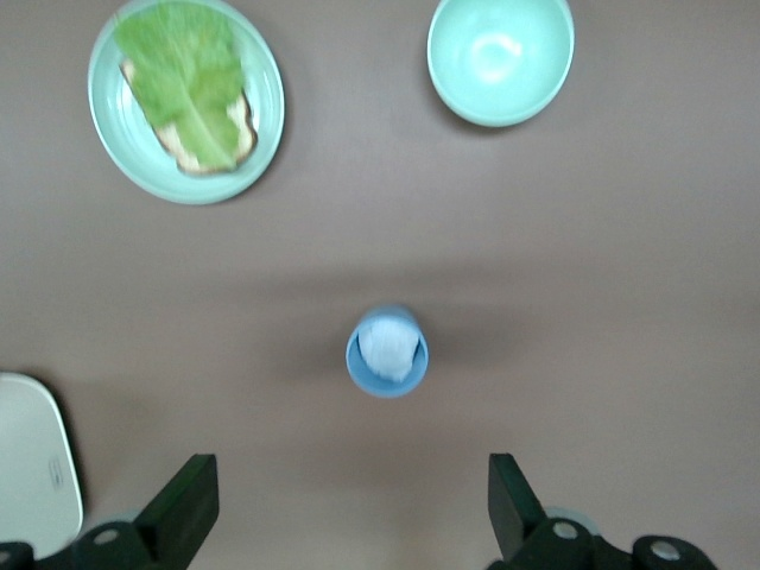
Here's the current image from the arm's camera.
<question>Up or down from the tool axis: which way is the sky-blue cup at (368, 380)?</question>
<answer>down</answer>
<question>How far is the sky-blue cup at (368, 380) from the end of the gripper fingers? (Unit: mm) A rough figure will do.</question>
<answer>about 304 mm</answer>
